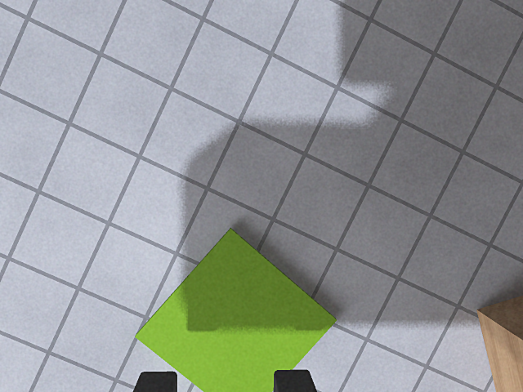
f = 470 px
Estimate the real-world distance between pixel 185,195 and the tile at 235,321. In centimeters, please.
about 4.6 centimetres
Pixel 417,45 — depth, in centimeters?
about 15.9 centimetres
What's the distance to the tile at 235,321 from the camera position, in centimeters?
about 16.2 centimetres
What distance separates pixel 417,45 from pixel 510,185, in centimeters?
about 5.9 centimetres
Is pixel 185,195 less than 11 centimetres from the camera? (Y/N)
N
